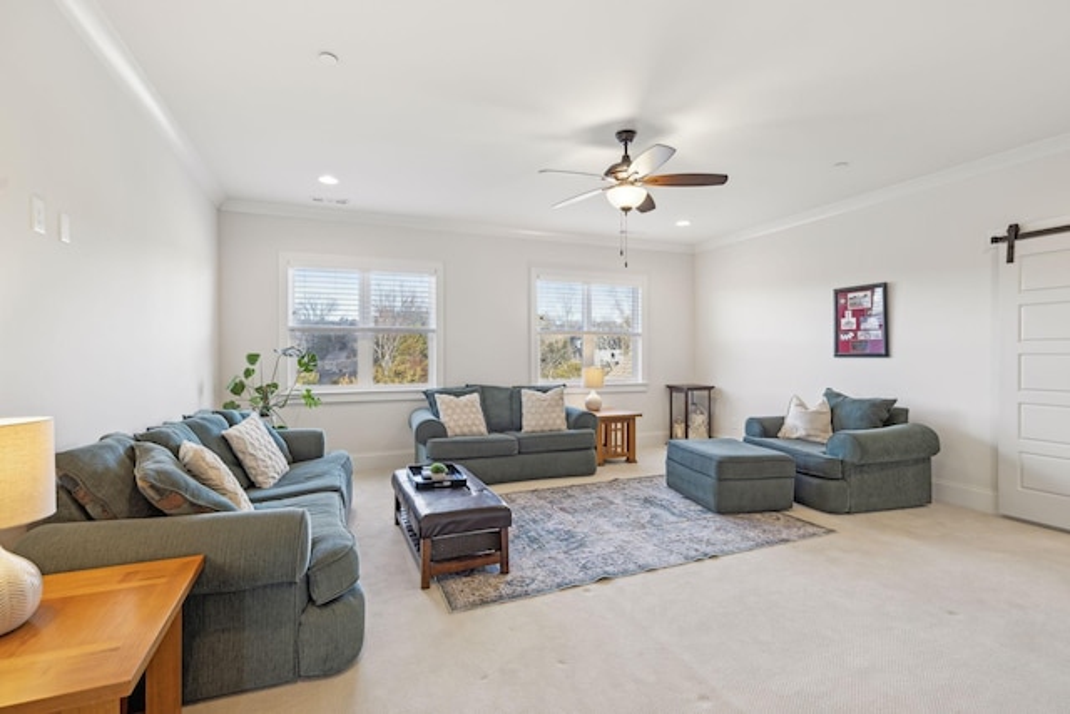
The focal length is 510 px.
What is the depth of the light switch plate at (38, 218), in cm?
197.3
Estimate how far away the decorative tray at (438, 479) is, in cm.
316.2
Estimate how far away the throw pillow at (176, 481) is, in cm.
194.9
